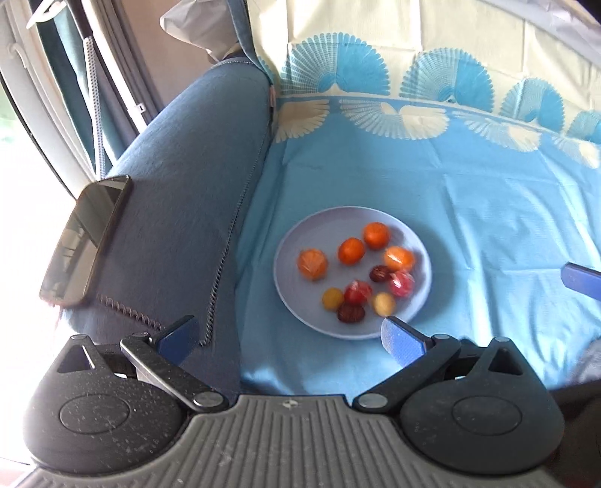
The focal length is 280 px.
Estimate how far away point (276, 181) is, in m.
0.480
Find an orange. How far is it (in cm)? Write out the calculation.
Position in the image: (376, 234)
Edge pixels: (376, 222), (376, 250)
Apparent size = 250 - 222 = 28 px
Actual size ≈ 3.7 cm
Depth = focal length * actual size / apparent size = 280 * 3.7 / 28 = 37.0 cm
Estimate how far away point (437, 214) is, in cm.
39.5
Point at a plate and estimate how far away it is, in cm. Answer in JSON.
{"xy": [324, 229], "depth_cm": 38.7}
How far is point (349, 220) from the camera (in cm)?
38.9
